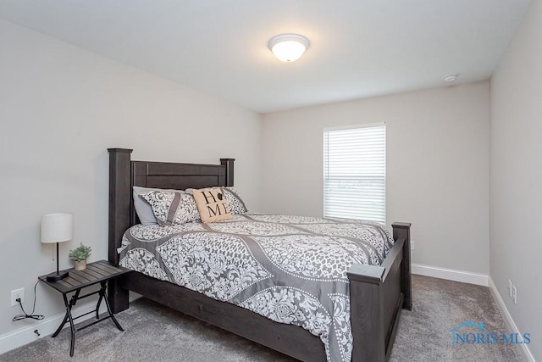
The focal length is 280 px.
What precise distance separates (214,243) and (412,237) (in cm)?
273

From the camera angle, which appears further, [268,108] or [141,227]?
[268,108]

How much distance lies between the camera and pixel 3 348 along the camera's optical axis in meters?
2.00

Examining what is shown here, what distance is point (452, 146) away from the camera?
334 cm

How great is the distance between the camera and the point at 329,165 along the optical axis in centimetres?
423

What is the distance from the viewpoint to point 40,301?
7.24 feet

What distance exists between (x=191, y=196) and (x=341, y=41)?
200 centimetres

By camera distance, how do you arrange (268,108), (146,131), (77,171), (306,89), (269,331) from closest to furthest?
(269,331) → (77,171) → (146,131) → (306,89) → (268,108)

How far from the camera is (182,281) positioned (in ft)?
7.00

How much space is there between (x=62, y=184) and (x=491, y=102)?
4.30 metres

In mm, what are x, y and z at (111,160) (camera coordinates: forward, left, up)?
(2609, 1496, 190)

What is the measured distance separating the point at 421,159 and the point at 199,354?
3.24m

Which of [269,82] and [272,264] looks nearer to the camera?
[272,264]

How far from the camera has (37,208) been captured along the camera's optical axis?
2.18m

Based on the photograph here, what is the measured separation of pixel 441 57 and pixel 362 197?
6.48ft

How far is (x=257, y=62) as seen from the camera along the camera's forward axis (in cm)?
271

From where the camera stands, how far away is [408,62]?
8.83ft

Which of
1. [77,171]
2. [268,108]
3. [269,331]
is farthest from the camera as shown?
[268,108]

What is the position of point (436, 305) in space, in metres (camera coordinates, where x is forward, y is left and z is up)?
(2.68, -1.59, -1.20)

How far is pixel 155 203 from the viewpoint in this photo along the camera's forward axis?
2.60 meters

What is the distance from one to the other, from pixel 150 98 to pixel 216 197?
1292mm

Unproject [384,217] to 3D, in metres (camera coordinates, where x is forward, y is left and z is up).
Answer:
(3.79, -1.54, -0.50)
